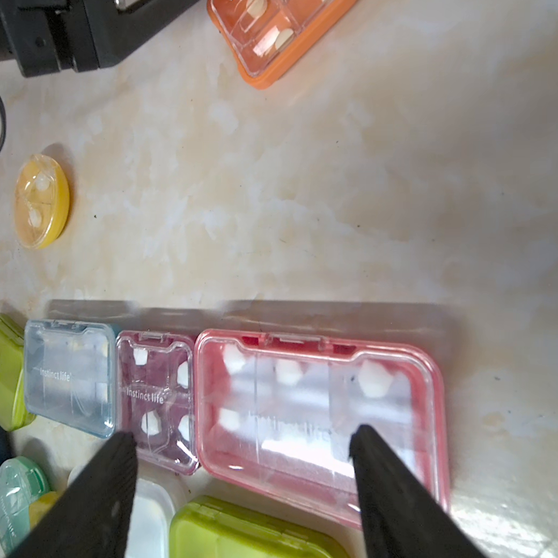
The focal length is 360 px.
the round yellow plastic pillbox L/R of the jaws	Left.
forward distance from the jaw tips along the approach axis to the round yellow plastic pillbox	23.4 cm.
